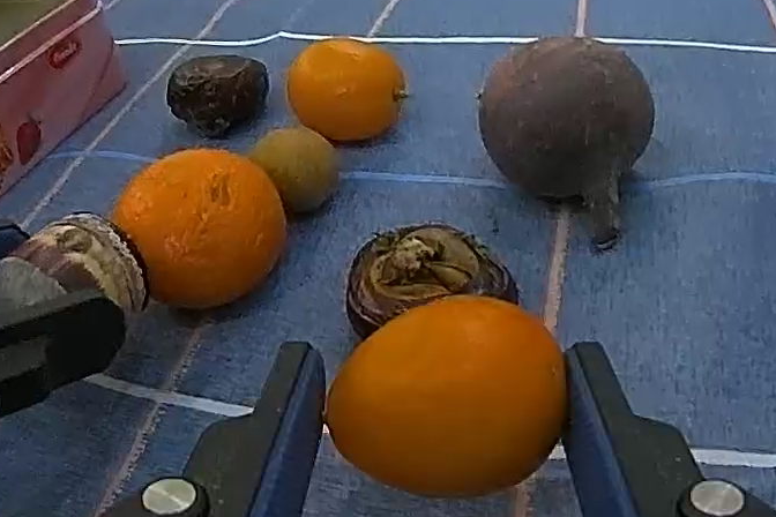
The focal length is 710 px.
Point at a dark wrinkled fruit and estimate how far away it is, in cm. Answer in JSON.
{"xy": [211, 94], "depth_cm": 24.0}
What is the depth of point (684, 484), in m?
0.077
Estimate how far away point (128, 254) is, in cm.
15.8
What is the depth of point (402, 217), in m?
0.206
